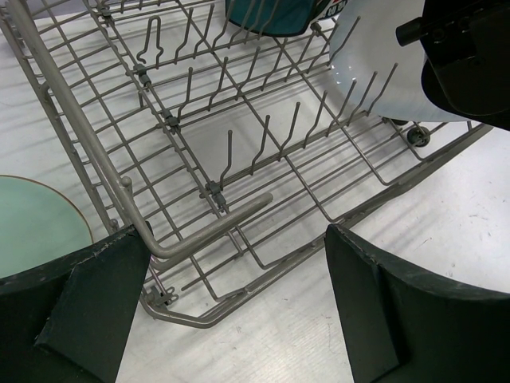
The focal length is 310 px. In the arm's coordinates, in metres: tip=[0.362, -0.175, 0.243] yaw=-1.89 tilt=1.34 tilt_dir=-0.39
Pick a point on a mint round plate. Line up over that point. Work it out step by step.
Mint round plate: pixel (43, 227)
Where the gripper would land: (191, 293)
Gap right in the picture ≈ -0.164 m
Gap up in the picture ≈ 0.061 m
Picture right, in the arm's axes = (cos(yaw), sin(yaw)) = (cos(-1.89), sin(-1.89)) = (-0.314, -0.949)
Picture up, in the arm's axes = (-sin(yaw), cos(yaw)) = (0.949, -0.314)
Move = gap right × picture right + gap up × picture up = -0.164 × (-0.314, -0.949) + 0.061 × (0.949, -0.314) = (0.109, 0.136) m
New position = tip + move = (0.362, -0.175) + (0.109, 0.136) = (0.471, -0.039) m
Length of the move = √(0.109² + 0.136²) = 0.174 m
Already lined up (within 0.02 m)? 0.174 ≥ 0.02, so no
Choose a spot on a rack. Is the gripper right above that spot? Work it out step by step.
Rack: pixel (209, 131)
Where the gripper would land: (191, 293)
Gap right in the picture ≈ 0.006 m
Gap up in the picture ≈ 0.211 m
Picture right, in the arm's axes = (cos(yaw), sin(yaw)) = (cos(-1.89), sin(-1.89)) = (-0.314, -0.949)
Picture up, in the arm's axes = (-sin(yaw), cos(yaw)) = (0.949, -0.314)
Move = gap right × picture right + gap up × picture up = 0.006 × (-0.314, -0.949) + 0.211 × (0.949, -0.314) = (0.198, -0.072) m
New position = tip + move = (0.362, -0.175) + (0.198, -0.072) = (0.560, -0.247) m
Length of the move = √(0.198² + (-0.072)²) = 0.211 m
Lined up (within 0.02 m)? 0.211 ≥ 0.02, so no
